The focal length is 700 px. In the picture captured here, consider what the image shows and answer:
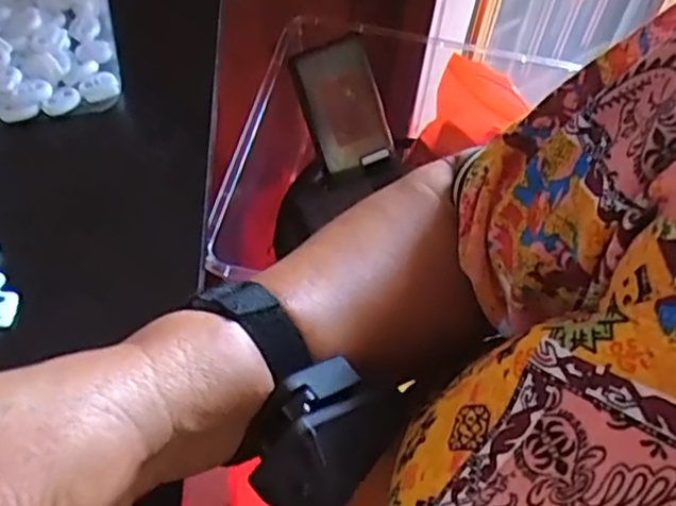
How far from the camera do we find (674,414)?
0.163 m

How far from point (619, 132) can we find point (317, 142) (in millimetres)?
494

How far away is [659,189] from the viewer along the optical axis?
0.598 ft

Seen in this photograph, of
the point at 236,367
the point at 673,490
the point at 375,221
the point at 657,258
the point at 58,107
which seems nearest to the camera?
the point at 673,490

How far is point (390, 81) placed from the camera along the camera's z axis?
0.686 metres

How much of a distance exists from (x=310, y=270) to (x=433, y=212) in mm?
69

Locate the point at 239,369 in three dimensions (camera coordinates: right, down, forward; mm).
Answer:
(-34, 40, 239)

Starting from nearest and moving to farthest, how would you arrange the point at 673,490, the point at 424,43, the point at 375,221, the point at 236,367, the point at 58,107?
1. the point at 673,490
2. the point at 236,367
3. the point at 375,221
4. the point at 58,107
5. the point at 424,43

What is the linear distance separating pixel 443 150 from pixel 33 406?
58.8 centimetres

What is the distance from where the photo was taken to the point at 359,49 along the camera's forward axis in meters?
0.661

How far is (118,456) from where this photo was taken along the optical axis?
0.201 meters

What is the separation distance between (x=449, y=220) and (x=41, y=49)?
10.39 inches

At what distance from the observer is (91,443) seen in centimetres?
19.7

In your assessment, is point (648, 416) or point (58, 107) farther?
point (58, 107)

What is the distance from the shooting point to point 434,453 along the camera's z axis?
21.1 centimetres

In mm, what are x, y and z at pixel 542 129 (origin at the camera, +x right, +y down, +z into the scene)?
(78, -47, 266)

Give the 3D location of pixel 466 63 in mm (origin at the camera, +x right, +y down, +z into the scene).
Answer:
(121, -179, 658)

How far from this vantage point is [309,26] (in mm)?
666

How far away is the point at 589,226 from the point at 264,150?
58.9cm

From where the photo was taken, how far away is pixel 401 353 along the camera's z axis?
0.307 metres

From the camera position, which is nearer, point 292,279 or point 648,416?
point 648,416

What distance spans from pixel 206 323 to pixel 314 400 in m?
0.046

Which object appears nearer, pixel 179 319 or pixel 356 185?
pixel 179 319
